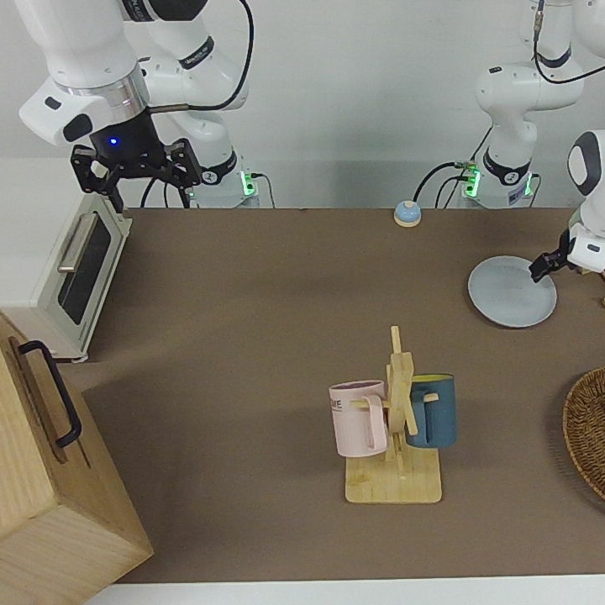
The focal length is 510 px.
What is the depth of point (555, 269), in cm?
103.3
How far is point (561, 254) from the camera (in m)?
0.997
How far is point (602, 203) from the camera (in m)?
0.844
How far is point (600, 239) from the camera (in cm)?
89.9
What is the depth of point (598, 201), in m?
0.854
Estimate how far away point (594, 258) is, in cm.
90.1
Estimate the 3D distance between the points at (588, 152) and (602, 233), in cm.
13.9
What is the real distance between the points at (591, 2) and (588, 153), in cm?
23.2
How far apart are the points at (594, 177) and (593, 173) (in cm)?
0.7
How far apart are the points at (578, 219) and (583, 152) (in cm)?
11.8
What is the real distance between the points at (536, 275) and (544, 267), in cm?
3.3
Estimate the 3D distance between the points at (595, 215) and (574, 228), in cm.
5.4
